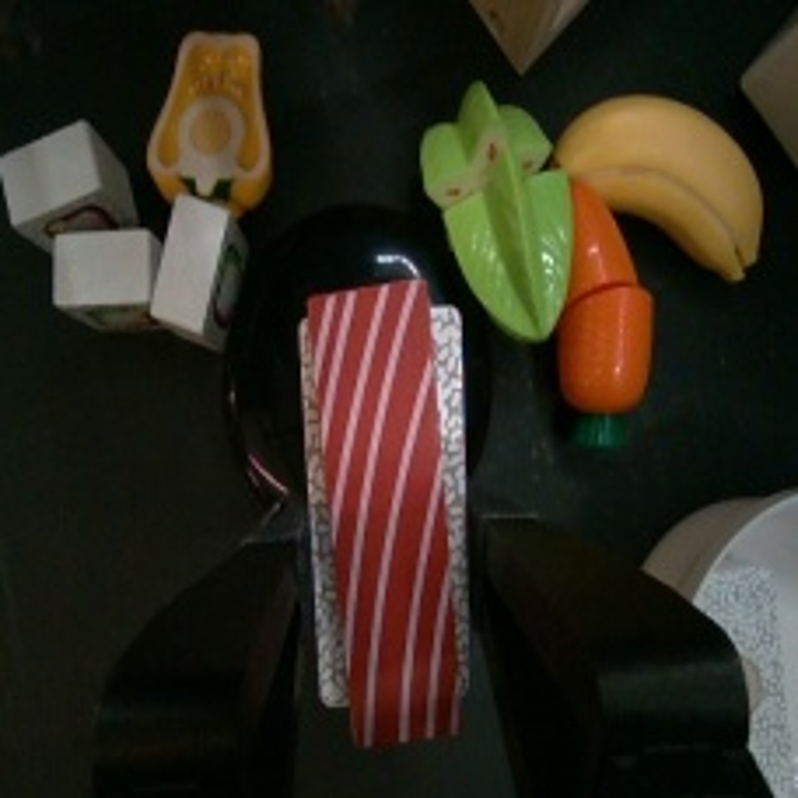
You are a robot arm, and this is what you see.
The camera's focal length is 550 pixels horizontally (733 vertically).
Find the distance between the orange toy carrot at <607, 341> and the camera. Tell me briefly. Close to 20.9 centimetres.
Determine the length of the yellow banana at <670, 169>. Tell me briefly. Approximately 8.2 centimetres.
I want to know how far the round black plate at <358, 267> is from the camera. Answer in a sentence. That's 23.0 centimetres.
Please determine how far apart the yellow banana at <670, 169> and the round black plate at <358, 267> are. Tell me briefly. Best guess: 12.8 centimetres.
